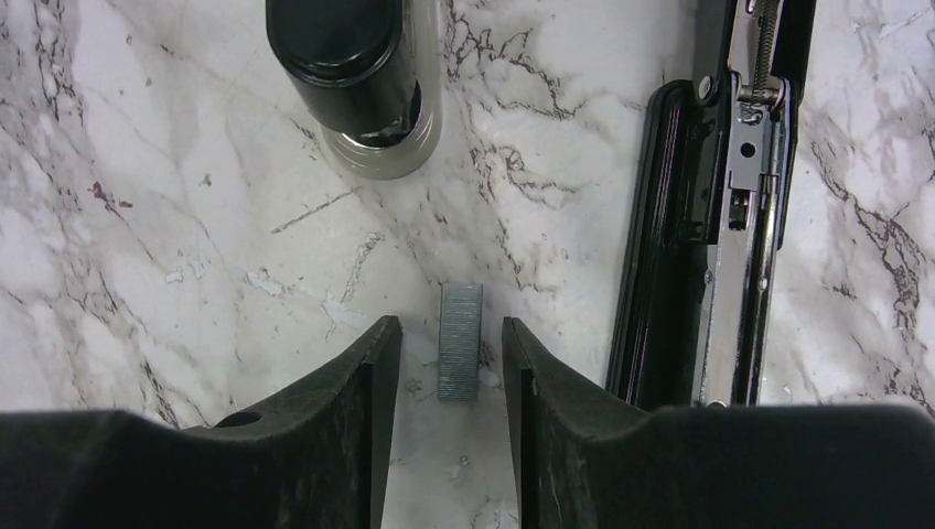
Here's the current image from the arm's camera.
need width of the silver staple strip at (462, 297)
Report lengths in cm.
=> Approximately 1.3 cm.
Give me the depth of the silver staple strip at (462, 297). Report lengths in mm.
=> 153 mm.
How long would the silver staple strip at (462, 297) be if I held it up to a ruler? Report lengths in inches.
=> close to 1.4 in
